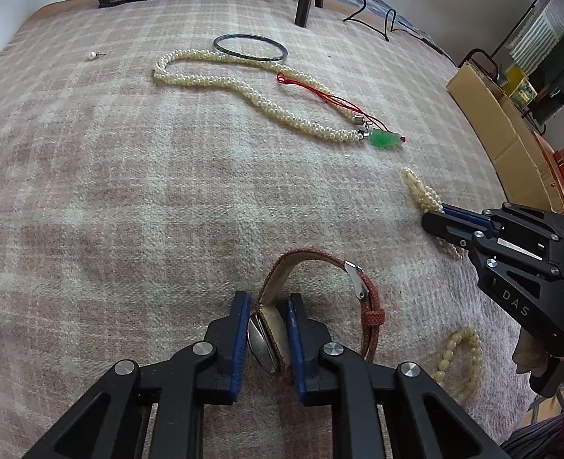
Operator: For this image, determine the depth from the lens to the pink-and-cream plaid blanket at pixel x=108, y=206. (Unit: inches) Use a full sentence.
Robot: The pink-and-cream plaid blanket at pixel x=108, y=206 is at a depth of 4.4 in.
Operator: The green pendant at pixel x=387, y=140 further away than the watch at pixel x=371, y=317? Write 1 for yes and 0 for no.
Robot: 1
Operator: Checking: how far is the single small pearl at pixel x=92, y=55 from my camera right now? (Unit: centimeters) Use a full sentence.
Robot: Along the camera's viewing axis, the single small pearl at pixel x=92, y=55 is 14.6 cm out.
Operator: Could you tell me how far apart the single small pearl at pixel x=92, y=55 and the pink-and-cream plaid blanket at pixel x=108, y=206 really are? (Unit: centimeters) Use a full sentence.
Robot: The estimated distance from the pink-and-cream plaid blanket at pixel x=108, y=206 to the single small pearl at pixel x=92, y=55 is 17.6 cm.
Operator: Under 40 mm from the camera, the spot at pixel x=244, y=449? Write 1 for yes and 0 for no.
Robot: 0
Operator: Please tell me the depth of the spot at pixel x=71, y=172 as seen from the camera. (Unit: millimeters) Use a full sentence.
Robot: The distance from the camera to the spot at pixel x=71, y=172 is 111 mm.
